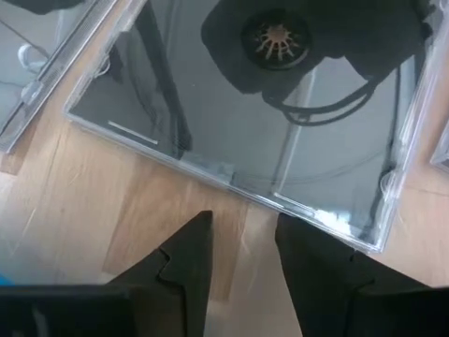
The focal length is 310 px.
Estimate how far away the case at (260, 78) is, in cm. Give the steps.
Physical span ≈ 12.0 cm
Opposite edges: (113, 33), (420, 128)
Span in the image = √((420 - 113)² + (128 - 33)²) = 321 px
Depth = focal length · physical span / span in the image = 310 · 12.0 / 321 = 11.6 cm
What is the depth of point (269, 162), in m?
0.107
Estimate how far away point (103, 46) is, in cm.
11.8
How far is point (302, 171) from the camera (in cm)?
10.6
